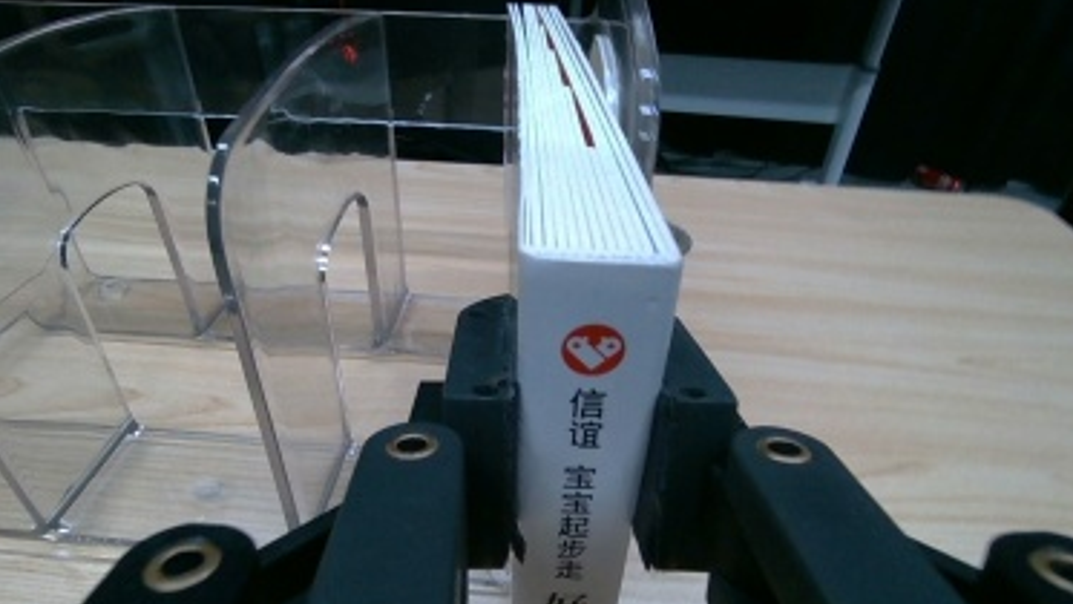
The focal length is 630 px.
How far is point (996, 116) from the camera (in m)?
1.689
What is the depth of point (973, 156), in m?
1.754
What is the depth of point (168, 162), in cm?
23.6
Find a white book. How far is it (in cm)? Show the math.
Position in the image: (594, 257)
Edges: (520, 340), (670, 340)
Apparent size = 670 - 520 = 150 px
Real size: about 1.7 cm
Distance from the camera = focal length * real size / apparent size = 630 * 1.7 / 150 = 7.1 cm
